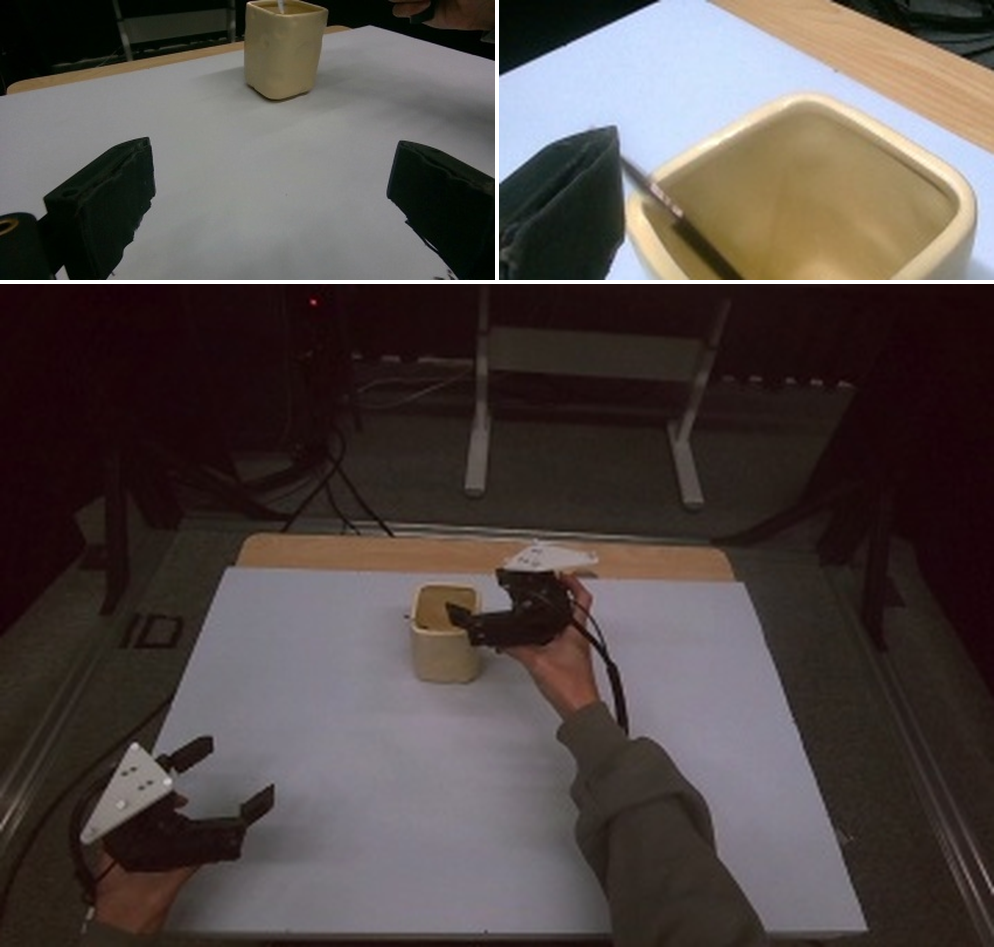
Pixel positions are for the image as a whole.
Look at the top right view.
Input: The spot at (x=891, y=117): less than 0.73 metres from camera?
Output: Yep.
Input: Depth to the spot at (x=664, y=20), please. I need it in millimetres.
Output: About 466 millimetres.
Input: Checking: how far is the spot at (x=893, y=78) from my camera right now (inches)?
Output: About 15.6 inches.
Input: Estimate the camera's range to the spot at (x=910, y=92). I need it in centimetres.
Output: About 38.0 centimetres.
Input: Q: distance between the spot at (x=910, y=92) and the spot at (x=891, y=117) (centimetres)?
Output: About 5.8 centimetres.
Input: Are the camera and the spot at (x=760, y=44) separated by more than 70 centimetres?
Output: Nope.
